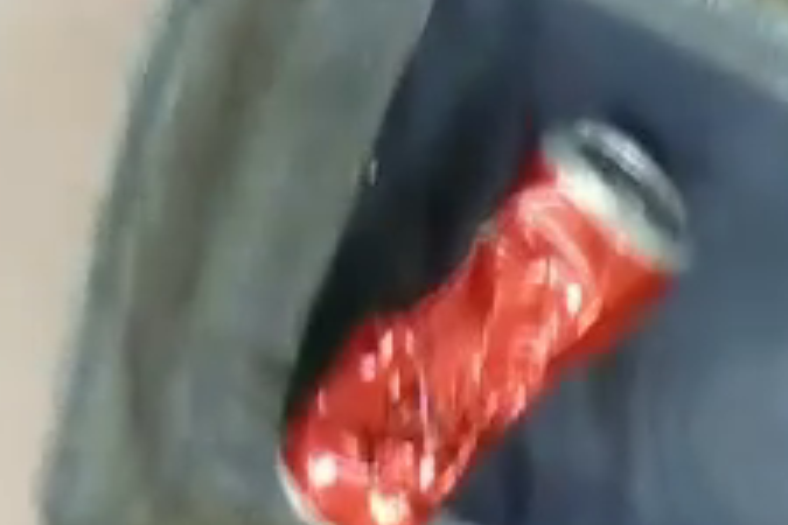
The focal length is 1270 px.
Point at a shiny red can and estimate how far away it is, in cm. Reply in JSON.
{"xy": [586, 246], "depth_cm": 30.4}
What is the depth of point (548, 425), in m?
0.383
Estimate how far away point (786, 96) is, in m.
0.325
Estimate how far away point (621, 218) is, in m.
0.301
